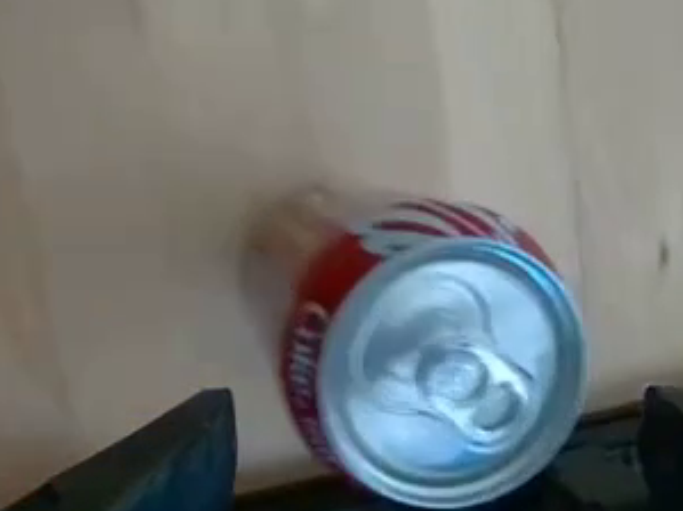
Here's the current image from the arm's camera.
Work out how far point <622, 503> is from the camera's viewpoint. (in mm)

215

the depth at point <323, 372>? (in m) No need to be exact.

0.14

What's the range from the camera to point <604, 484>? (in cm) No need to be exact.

22

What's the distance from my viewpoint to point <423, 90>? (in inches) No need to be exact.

10

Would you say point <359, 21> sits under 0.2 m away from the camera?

no

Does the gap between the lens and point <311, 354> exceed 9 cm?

yes

